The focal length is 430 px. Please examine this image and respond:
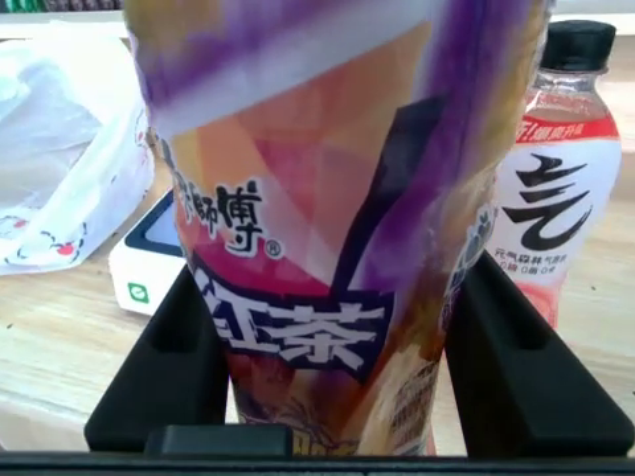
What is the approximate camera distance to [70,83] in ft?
1.67

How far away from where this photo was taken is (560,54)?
0.628ft

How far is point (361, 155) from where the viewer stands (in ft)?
0.19

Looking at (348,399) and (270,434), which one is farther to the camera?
(348,399)

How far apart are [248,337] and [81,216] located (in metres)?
0.38

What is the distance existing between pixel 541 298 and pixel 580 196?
2.68 inches

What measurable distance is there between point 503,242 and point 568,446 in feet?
0.59

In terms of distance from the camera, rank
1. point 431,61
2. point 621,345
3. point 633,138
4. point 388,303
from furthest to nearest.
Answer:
point 633,138, point 621,345, point 388,303, point 431,61

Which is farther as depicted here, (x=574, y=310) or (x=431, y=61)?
(x=574, y=310)

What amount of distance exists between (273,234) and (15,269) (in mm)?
432

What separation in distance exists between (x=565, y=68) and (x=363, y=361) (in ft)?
0.59

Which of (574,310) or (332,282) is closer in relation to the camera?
(332,282)

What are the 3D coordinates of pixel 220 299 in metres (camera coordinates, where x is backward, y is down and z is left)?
(-0.076, 0.011, 0.017)

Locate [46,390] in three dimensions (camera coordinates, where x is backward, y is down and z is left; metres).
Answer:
(-0.301, 0.109, 0.193)

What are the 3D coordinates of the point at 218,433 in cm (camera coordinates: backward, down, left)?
(-6.1, 2.8, 1.4)

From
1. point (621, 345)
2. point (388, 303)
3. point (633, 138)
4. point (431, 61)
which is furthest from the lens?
point (633, 138)

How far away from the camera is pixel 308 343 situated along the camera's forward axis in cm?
7.6

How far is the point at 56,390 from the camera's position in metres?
0.30

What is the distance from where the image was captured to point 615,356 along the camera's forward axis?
0.31 metres

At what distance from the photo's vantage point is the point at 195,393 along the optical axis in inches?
2.85

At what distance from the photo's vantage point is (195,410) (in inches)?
2.73

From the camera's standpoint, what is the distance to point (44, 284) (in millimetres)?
391
